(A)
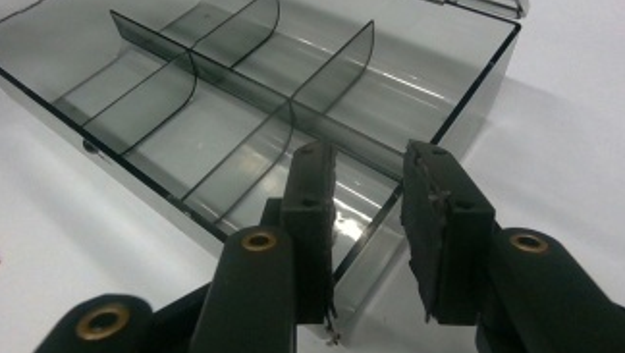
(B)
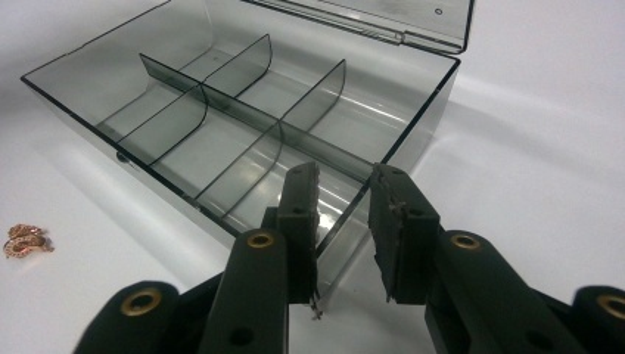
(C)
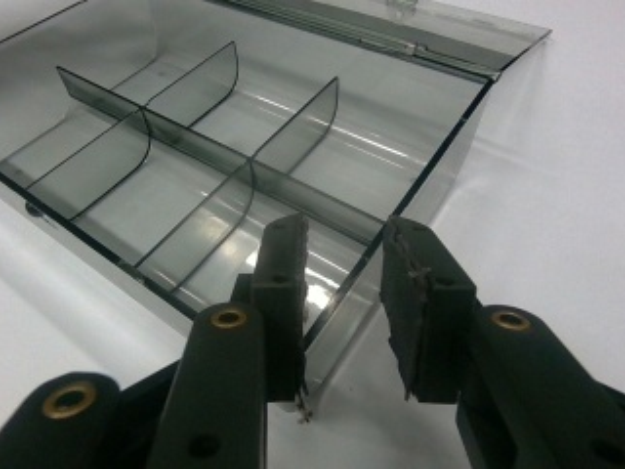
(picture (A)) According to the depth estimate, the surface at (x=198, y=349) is 5.1 cm from the camera.
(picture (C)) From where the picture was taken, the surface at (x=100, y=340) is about 14.0 cm away.
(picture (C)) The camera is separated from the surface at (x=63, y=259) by 16.0 cm.
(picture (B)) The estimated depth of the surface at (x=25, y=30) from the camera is 29.3 cm.
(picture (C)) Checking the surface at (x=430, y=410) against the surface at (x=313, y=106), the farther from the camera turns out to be the surface at (x=313, y=106).
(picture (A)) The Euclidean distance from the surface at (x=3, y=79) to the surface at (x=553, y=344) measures 19.0 cm.
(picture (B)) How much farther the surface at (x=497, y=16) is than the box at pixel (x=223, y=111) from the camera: 6.2 cm.
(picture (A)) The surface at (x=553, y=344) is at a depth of 4.9 cm.
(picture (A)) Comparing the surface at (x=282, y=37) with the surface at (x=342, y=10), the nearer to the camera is the surface at (x=342, y=10).
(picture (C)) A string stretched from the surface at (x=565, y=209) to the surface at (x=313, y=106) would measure 10.8 cm.
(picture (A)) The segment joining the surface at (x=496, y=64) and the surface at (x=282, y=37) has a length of 12.1 cm.
